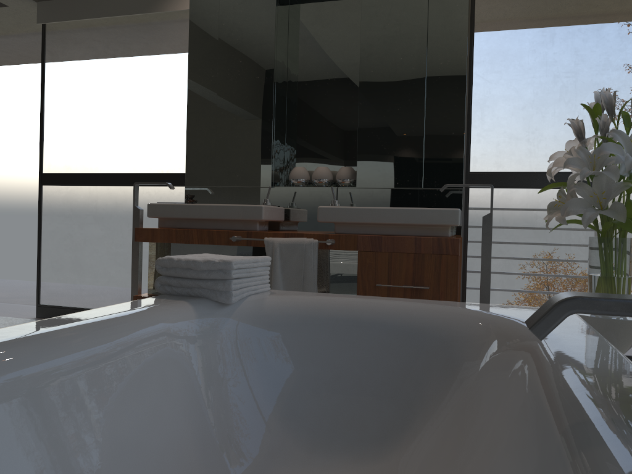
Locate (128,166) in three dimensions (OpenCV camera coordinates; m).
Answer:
(-2.18, -0.75, 6.37)

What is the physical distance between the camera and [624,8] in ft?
26.5

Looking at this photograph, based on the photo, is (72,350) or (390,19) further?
(390,19)

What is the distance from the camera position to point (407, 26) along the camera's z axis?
10.5 ft

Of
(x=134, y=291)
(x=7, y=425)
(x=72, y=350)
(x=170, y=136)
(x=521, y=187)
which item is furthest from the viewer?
(x=170, y=136)

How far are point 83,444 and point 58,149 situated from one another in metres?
6.31

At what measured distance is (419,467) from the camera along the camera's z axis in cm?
148

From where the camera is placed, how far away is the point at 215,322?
1.72 metres

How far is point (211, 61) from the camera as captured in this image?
3.58 metres

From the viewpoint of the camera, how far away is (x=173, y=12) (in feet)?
28.6

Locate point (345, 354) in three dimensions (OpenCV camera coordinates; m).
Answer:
(0.10, 0.40, 1.78)

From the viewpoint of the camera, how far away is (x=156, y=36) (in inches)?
361

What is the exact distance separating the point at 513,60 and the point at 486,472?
16.6 ft

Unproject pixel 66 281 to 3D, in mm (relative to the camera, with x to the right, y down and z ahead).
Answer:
(-2954, 587, 6475)

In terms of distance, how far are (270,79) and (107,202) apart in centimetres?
373

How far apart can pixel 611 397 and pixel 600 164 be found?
121 cm

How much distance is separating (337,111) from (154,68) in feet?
11.8

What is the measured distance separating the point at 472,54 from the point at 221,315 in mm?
2236

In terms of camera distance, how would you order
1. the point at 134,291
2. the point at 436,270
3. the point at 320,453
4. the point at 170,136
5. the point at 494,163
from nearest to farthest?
1. the point at 320,453
2. the point at 436,270
3. the point at 134,291
4. the point at 494,163
5. the point at 170,136

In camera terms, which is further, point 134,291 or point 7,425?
point 134,291

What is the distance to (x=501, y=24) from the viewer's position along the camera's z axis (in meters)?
8.46

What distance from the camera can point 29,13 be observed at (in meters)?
4.20

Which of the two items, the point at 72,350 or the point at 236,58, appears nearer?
the point at 72,350
